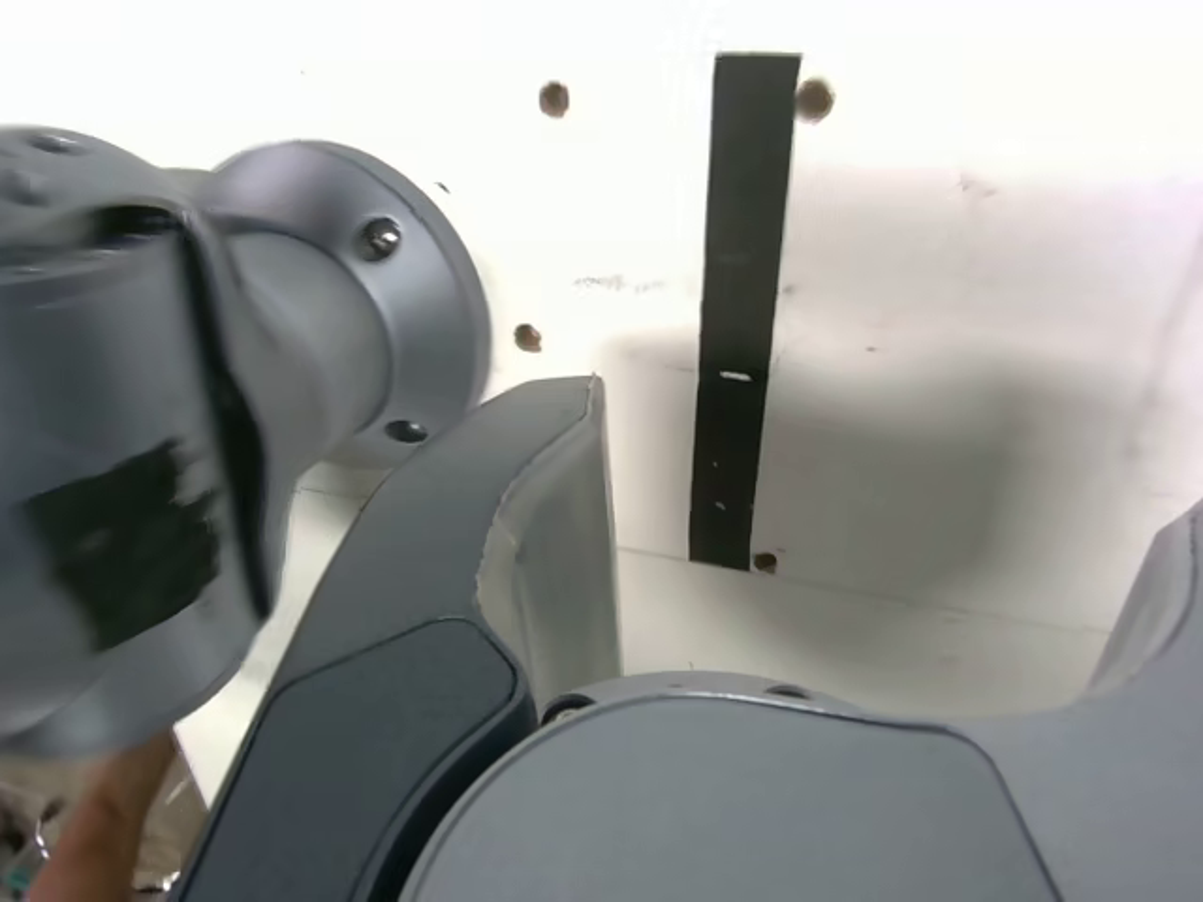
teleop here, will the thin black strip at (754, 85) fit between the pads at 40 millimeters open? Yes.
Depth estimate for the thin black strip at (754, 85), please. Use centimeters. I'd say 17.2 centimeters.
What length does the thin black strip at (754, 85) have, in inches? I'd put the thin black strip at (754, 85) at 5.8 inches.
